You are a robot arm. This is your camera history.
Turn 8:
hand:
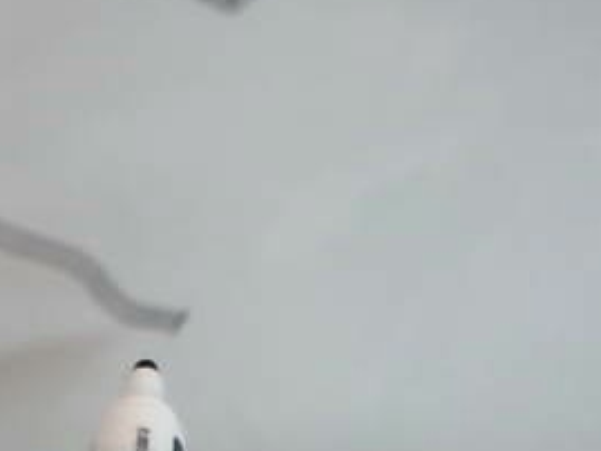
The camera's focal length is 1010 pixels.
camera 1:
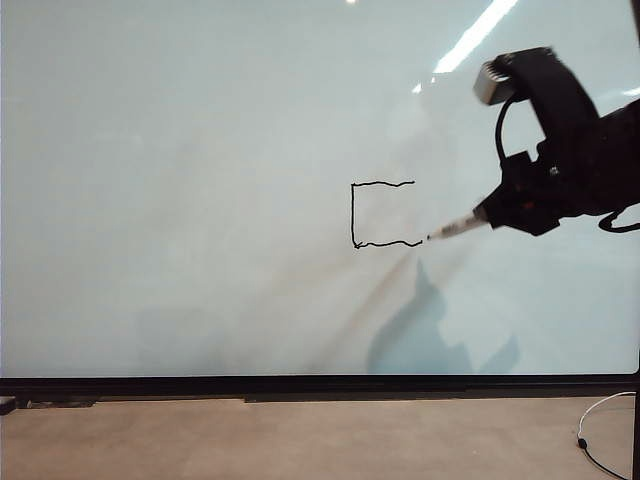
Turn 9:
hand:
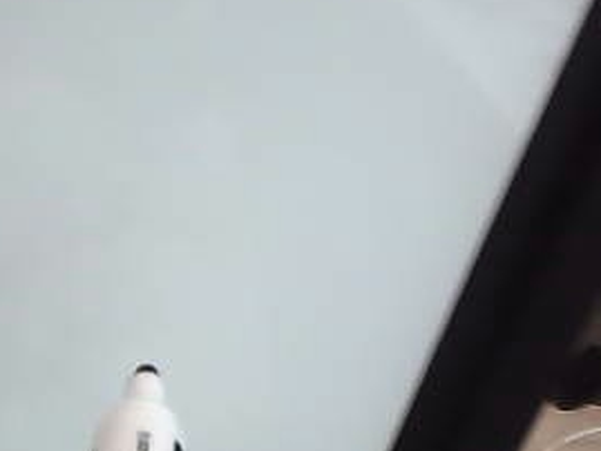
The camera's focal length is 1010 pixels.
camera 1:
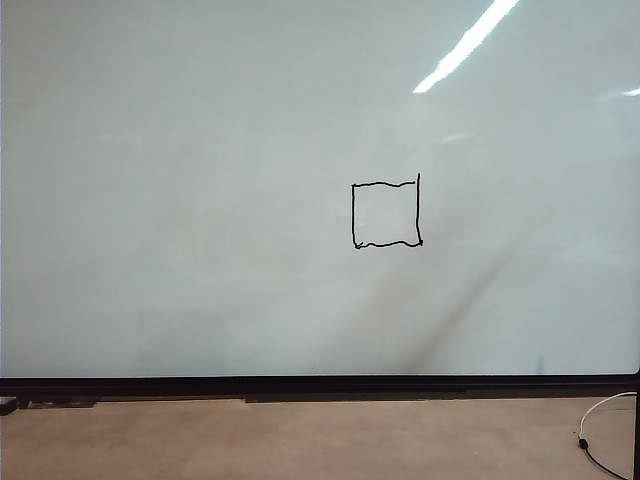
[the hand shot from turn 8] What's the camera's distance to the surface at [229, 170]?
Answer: About 18.0 cm
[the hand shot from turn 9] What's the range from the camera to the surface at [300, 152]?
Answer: About 30.1 cm
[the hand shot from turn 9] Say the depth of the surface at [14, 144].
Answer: About 29.3 cm
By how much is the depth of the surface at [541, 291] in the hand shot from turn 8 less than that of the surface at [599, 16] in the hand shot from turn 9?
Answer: 12.1 cm
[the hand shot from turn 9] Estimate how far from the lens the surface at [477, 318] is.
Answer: About 32.1 cm
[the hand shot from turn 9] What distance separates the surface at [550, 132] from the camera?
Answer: About 30.1 cm
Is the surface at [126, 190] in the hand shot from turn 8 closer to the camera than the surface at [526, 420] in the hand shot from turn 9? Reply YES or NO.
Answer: YES
